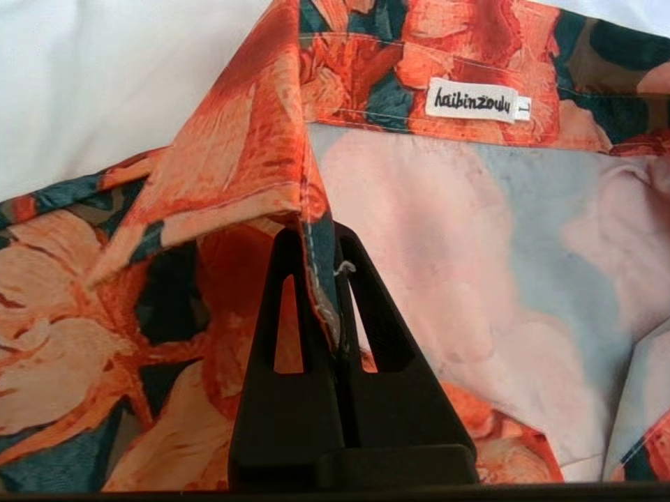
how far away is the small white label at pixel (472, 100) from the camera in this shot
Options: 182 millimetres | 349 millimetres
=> 182 millimetres
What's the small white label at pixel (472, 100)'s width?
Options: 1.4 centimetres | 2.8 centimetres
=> 1.4 centimetres
